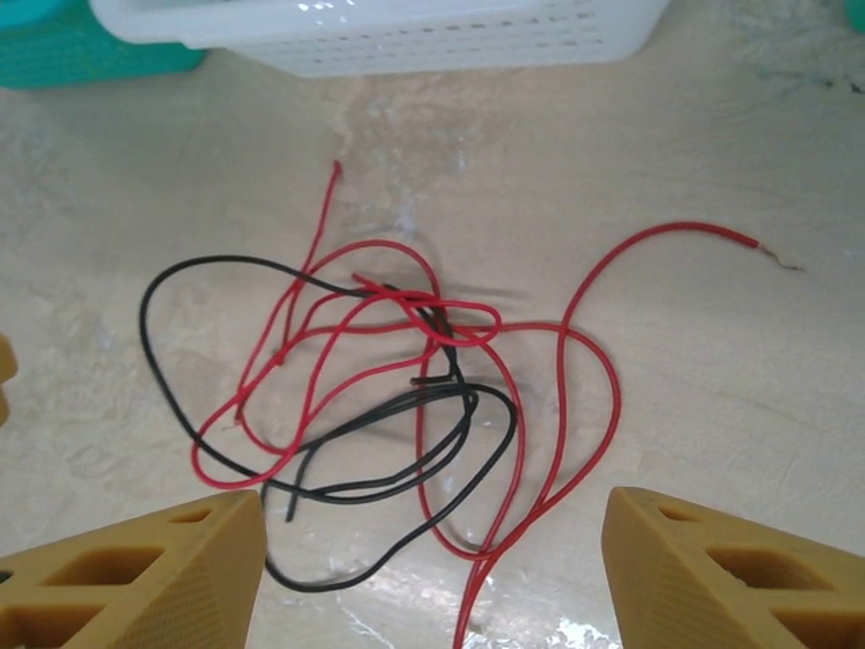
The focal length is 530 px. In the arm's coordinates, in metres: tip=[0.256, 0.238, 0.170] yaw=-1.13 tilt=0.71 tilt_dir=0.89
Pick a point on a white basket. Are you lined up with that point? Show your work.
White basket: pixel (371, 46)
Spot straight below the gripper: (557, 451)
Offset right in the picture ≈ -0.066 m
Offset up in the picture ≈ 0.175 m
Picture right, in the arm's axes = (cos(yaw), sin(yaw)) = (cos(-1.13), sin(-1.13)) = (0.427, -0.904)
Picture up, in the arm's axes = (-sin(yaw), cos(yaw)) = (0.904, 0.427)
Move = offset right × picture right + offset up × picture up = -0.066 × (0.427, -0.904) + 0.175 × (0.904, 0.427) = (0.130, 0.134) m
New position = tip + move = (0.256, 0.238) + (0.130, 0.134) = (0.386, 0.372) m
Distance to move = √(0.130² + 0.134²) = 0.187 m
Lined up (within 0.02 m)? 0.187 ≥ 0.02, so no
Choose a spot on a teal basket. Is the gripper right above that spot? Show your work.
Teal basket: pixel (56, 43)
Spot straight below the gripper: (557, 451)
Offset right in the picture ≈ -0.254 m
Offset up in the picture ≈ 0.216 m
Picture right, in the arm's axes = (cos(yaw), sin(yaw)) = (cos(-1.13), sin(-1.13)) = (0.427, -0.904)
Picture up, in the arm's axes = (-sin(yaw), cos(yaw)) = (0.904, 0.427)
Move = offset right × picture right + offset up × picture up = -0.254 × (0.427, -0.904) + 0.216 × (0.904, 0.427) = (0.087, 0.322) m
New position = tip + move = (0.256, 0.238) + (0.087, 0.322) = (0.343, 0.560) m
Distance to move = √(0.087² + 0.322²) = 0.334 m
Lined up (within 0.02 m)? 0.334 ≥ 0.02, so no
